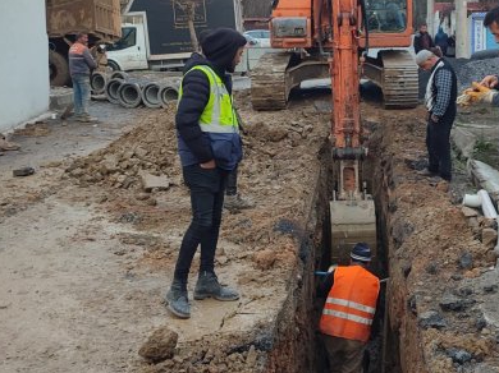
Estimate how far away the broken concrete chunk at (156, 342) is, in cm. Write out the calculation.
Endpoints: (139, 348), (176, 348)
Physical size ≈ 22.7 cm
Size in pixels = 176 - 139 = 37 px
Focal length ≈ 780 px
Depth = focal length * physical size / size in pixels = 780 * 22.7 / 37 = 478.5 cm
